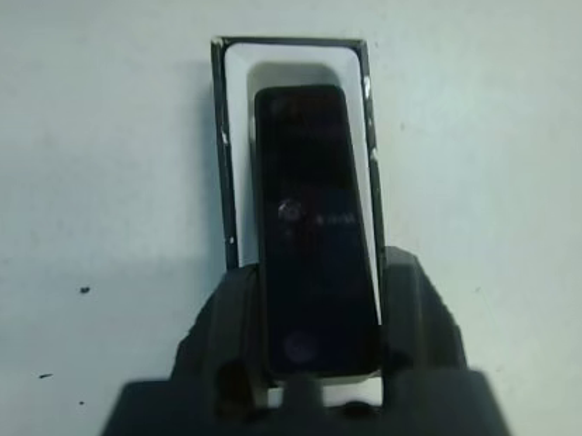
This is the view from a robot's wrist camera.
[INFO] camera-to-box at x=227, y=159 distance: 135 millimeters
[INFO] the spot at pixel x=418, y=334 depth from viewpoint: 75 millimeters
[INFO] estimated depth of the spot at pixel x=537, y=114: 170 millimeters
